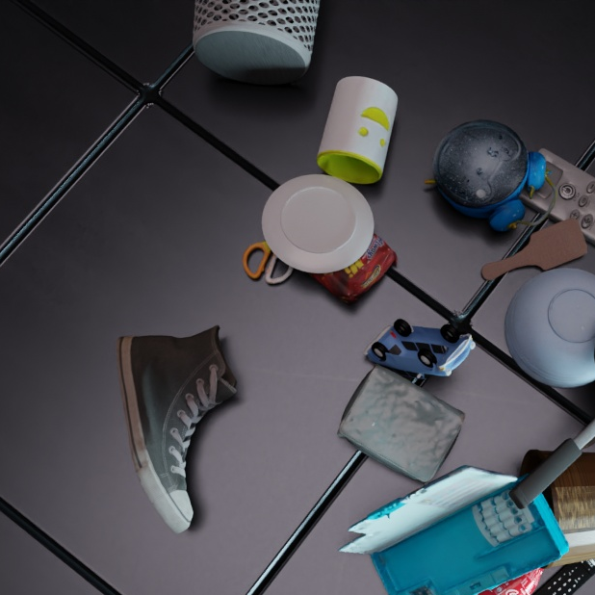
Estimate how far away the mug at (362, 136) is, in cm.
109.7
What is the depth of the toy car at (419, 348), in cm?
102.4
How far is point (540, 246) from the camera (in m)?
1.101
